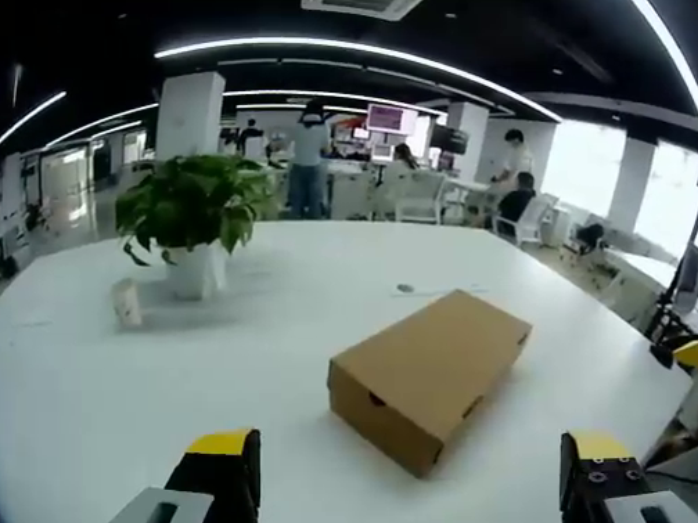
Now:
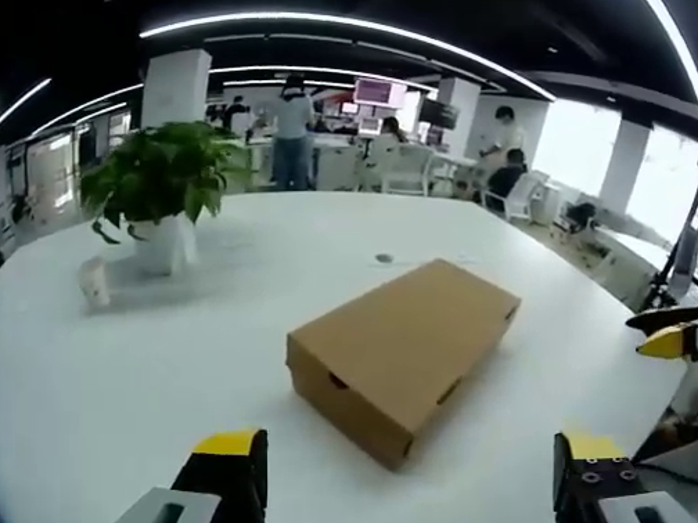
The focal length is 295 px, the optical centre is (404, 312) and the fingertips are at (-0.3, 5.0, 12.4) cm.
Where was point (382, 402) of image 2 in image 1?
[417, 417]
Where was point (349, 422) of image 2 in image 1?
[381, 436]
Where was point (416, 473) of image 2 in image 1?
[442, 481]
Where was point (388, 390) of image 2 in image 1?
[420, 407]
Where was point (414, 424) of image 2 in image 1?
[444, 434]
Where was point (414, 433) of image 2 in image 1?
[444, 443]
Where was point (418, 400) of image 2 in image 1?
[446, 415]
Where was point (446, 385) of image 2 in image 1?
[469, 401]
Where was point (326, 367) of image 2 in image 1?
[366, 387]
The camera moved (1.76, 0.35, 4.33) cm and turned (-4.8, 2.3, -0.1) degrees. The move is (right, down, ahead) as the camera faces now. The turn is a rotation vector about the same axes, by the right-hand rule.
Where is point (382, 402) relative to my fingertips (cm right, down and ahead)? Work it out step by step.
Same point in image 1: (417, 417)
Lens distortion: small
With the camera's turn undone = (417, 417) rotated by (4.8, -2.3, 0.1) degrees = (405, 390)
Disparity in x = 405 − 382 = 23 px
Pixels from centre = 405 − 404 = 1 px
Depth = (focal length × move right − pixels from centre × move ahead) ÷ disparity = (295 × 1.76 − 1 × 4.33) ÷ 23 = (519.2 − 4.33) ÷ 23 = 514.87 ÷ 23 = 22.4 cm
Right of the camera ≈ -1.7 cm
Down from the camera ≈ 7.1 cm
From the fingertips = (right, down, depth) − fingertips = (-1.7, 7.1, 22.4) − (-0.3, 5.0, 12.4) = (-1.4, 2.1, 10.0) cm
Between the fingers? no
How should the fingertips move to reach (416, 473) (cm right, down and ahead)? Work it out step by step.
Same point in image 1: (442, 481)
Lens distortion: too large to triangulate
Estimated depth ≈ 27.2 cm
Right of the camera ≈ 1.2 cm
Down from the camera ≈ 16.7 cm
From the fingertips = (right, down, depth) − fingertips = (1.2, 16.7, 27.2) − (-0.3, 5.0, 12.4) = (1.5, 11.7, 14.8) cm
Between the fingers? no
